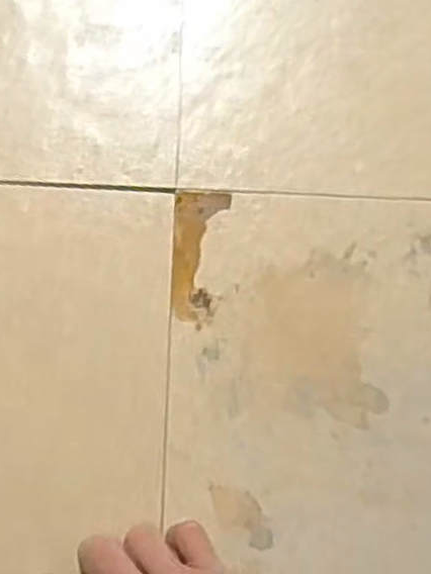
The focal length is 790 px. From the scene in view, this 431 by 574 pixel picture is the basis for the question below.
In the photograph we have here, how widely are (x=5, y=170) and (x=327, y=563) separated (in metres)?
0.324

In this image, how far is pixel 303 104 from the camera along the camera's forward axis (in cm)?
52.6

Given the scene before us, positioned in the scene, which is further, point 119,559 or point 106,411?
point 106,411

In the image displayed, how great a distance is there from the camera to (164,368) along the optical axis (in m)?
0.502

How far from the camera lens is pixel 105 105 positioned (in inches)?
20.27

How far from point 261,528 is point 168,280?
0.547ft

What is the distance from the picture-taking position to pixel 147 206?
0.509 meters

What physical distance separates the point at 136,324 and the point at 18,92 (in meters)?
0.171

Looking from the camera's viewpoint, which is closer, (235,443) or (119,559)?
(119,559)

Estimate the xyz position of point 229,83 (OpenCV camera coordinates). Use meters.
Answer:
(0.009, -0.136, 0.524)

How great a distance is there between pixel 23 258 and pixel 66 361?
0.235 ft

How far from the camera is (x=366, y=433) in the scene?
50.9cm

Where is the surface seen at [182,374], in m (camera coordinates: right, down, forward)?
(-0.021, 0.056, 0.503)

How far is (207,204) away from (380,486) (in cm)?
21.3

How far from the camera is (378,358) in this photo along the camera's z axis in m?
0.511

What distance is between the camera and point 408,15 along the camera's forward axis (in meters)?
0.532

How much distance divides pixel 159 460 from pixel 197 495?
0.033m

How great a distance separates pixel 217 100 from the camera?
52.2 centimetres

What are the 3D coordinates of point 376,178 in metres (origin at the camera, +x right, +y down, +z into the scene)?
(0.107, -0.072, 0.524)

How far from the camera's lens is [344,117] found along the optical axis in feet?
1.731

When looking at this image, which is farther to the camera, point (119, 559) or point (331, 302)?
point (331, 302)
